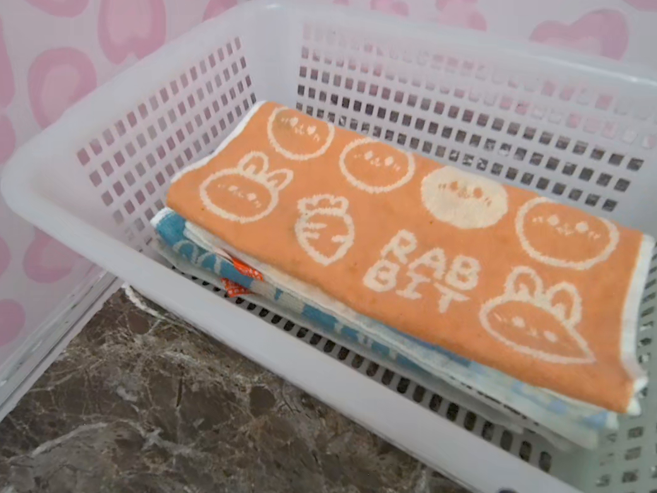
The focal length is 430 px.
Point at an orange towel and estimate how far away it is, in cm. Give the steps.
Pixel: (491, 271)
Edge pixels: (191, 166), (635, 325)
Size in the image = √((635 - 191)² + (325 - 166)²) = 472 px
True size ≈ 25.5 cm
Depth = focal length × true size / size in the image = 430 × 25.5 / 472 = 23.2 cm
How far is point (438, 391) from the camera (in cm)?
23.6
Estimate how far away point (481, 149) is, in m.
0.309
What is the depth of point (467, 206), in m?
0.256
